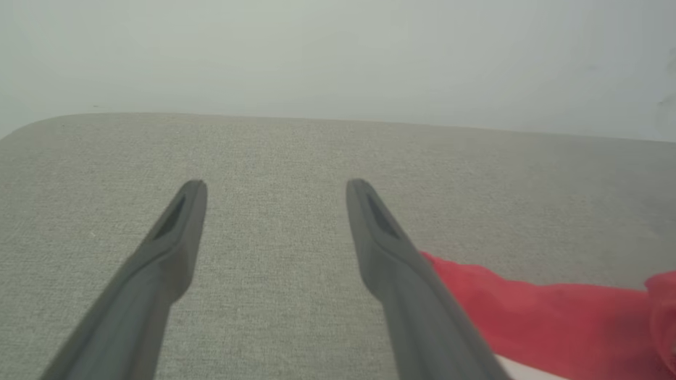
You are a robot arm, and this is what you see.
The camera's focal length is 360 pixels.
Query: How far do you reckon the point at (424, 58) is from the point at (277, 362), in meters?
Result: 0.574 metres.
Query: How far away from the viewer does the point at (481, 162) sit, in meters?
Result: 0.427 metres.
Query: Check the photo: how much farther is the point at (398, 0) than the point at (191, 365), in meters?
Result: 0.379 metres.
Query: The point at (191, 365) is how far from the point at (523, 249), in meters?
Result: 0.262 metres.
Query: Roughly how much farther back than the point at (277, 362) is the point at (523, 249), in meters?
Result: 0.105 metres.
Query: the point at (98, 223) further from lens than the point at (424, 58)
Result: No.
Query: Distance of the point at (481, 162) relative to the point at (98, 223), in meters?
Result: 0.391 metres.
